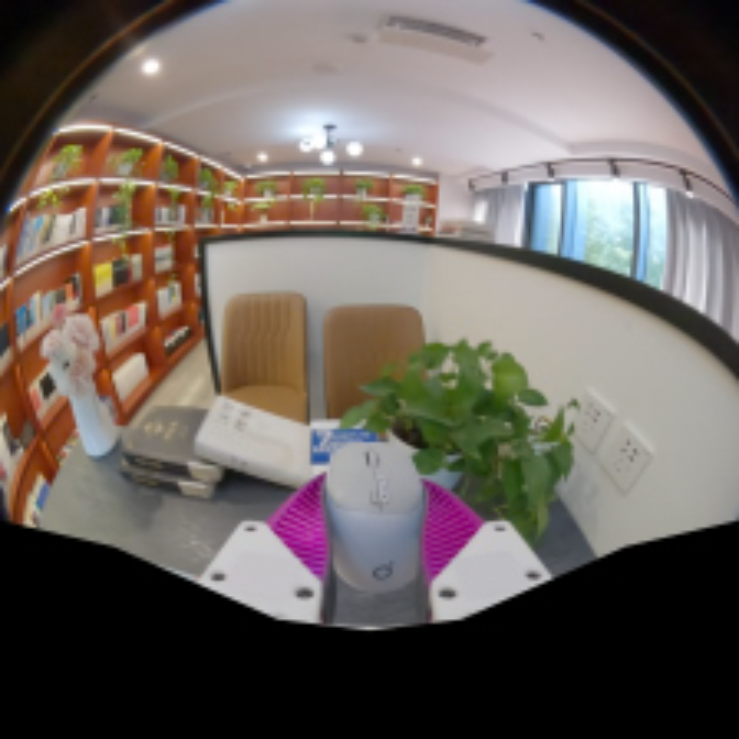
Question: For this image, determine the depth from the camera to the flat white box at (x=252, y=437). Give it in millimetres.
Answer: 482 mm, roughly.

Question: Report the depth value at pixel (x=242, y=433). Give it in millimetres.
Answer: It's roughly 477 mm from the lens.

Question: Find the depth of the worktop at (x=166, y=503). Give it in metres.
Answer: Close to 0.384 m.

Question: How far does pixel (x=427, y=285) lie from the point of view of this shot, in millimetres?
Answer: Estimated at 1340 mm.

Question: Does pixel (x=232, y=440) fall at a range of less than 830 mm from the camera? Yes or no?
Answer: Yes

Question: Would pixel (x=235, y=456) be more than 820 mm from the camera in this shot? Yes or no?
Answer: No

